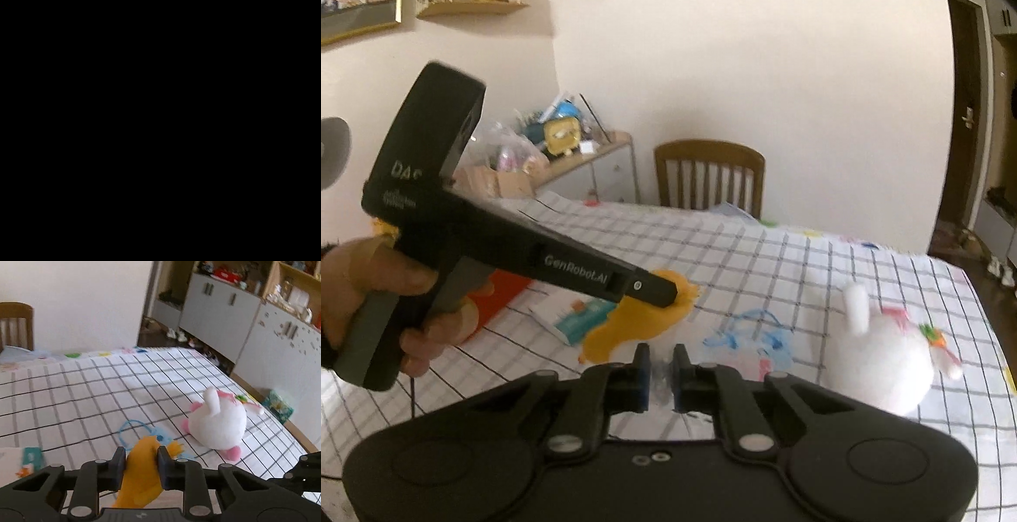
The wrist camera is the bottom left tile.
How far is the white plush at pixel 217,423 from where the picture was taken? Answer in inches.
Around 11.7 inches.
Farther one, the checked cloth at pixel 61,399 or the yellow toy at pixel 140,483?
The checked cloth.
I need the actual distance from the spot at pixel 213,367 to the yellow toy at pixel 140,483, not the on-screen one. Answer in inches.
Around 20.6 inches.
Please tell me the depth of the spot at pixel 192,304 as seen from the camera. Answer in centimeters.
Around 235.9 centimeters.
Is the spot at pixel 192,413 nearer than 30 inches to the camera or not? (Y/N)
Y.
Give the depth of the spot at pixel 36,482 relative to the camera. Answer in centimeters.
Around 7.0 centimeters.
